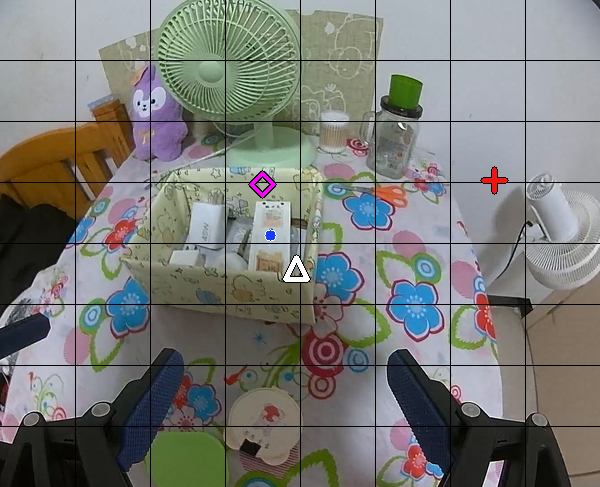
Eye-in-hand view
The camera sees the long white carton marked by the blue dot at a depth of 12.2 inches.
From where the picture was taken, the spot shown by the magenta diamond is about 13.3 inches away.
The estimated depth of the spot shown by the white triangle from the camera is 13.5 inches.
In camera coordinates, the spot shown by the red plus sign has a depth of 23.7 inches.
